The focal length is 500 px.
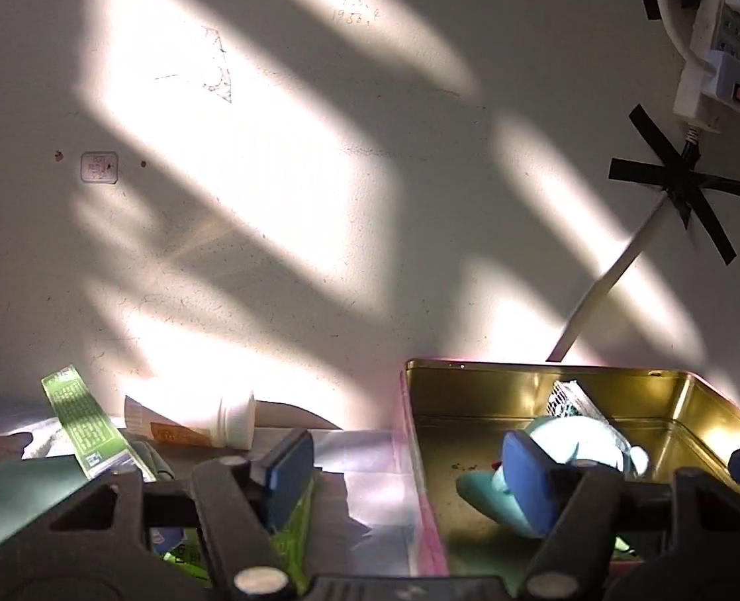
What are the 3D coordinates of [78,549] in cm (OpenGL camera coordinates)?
(-4.8, -3.8, -6.2)

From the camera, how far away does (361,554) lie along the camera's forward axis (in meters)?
0.277

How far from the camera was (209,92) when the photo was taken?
327 mm

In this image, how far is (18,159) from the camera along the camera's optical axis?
0.318 metres

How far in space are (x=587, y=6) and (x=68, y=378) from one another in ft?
1.655

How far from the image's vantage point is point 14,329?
36.3 cm

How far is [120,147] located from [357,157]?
18.2cm

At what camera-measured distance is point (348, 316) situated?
0.398m

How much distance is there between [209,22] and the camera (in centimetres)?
30.9

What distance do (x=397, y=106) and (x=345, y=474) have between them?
0.910ft

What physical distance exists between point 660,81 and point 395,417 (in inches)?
15.12

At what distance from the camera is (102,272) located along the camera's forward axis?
36.0 centimetres

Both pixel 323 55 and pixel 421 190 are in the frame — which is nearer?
pixel 323 55

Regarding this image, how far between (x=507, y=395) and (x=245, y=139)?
307 millimetres

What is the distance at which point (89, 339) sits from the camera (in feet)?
1.234

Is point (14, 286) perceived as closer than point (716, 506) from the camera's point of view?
No

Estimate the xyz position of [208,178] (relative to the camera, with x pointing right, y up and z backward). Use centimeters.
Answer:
(-12.1, 9.1, -34.8)

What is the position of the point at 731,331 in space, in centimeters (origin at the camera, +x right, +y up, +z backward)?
(41.2, -3.1, -45.7)

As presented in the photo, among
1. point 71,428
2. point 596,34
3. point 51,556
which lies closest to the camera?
point 51,556

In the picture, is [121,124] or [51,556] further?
[121,124]

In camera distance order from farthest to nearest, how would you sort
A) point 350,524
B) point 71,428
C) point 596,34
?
point 596,34 → point 350,524 → point 71,428

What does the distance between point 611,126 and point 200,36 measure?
33.5 cm

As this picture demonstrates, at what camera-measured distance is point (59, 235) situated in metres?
0.345
